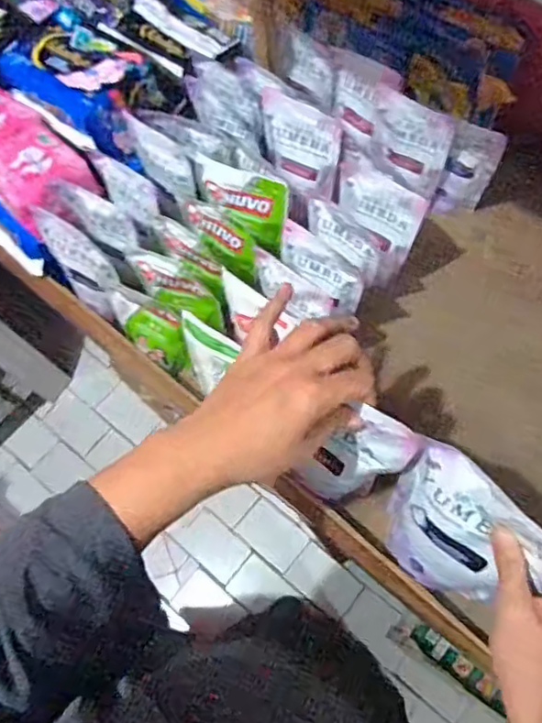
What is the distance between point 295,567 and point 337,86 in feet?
3.268

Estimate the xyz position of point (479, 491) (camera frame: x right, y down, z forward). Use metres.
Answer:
(0.140, 0.087, 0.397)

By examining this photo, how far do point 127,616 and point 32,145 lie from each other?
436mm

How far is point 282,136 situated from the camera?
2.002ft

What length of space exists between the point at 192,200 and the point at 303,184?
0.404ft

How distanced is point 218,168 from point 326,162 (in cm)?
11.0

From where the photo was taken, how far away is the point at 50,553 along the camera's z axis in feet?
1.075

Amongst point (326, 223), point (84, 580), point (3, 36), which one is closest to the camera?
point (84, 580)

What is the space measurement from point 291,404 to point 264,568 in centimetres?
104.6

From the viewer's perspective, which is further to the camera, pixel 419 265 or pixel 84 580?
pixel 419 265

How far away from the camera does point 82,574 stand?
333mm

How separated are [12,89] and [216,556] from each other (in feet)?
3.336

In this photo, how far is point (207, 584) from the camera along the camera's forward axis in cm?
132.4

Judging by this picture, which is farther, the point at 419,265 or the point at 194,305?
the point at 419,265

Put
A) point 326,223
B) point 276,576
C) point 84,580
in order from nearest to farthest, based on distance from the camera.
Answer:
point 84,580 < point 326,223 < point 276,576

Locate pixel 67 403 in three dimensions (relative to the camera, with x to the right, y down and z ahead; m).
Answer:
(-0.490, 0.104, 1.501)

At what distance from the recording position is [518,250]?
2.100 ft

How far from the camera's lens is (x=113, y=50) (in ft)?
1.993

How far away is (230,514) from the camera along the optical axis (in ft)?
4.443

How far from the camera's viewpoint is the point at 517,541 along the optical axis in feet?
1.284

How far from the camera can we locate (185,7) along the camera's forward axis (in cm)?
66.8

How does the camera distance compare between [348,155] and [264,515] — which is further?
[264,515]

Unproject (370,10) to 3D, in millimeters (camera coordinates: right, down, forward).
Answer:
(106, -368, 633)
